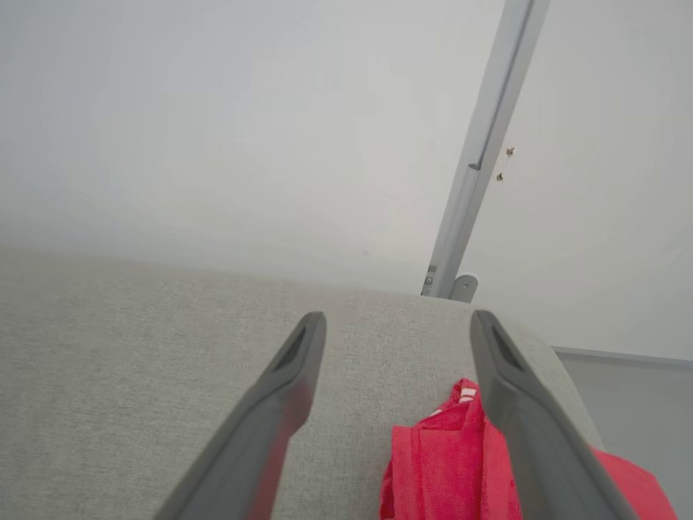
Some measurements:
- the garment seen at x=433, y=463 camera range: 23cm.
- pixel x=120, y=104 z-depth: 44cm.
- deeper object, pixel x=548, y=153 vs pixel x=354, y=110: Pixel x=548, y=153.
- the garment seen at x=433, y=463–pixel x=530, y=74 distance: 50cm.
- depth to pixel x=496, y=84: 45cm.
